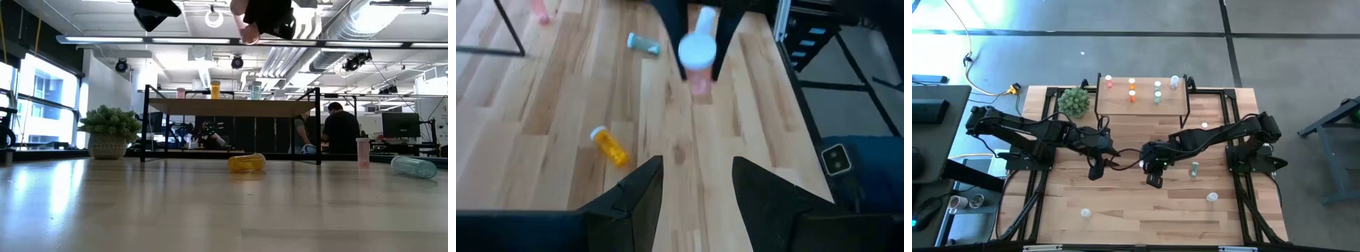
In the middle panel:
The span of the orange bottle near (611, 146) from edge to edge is 2.8 centimeters.
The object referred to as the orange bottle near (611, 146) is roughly 6.9 centimeters long.
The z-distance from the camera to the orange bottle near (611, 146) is 32.7 centimeters.
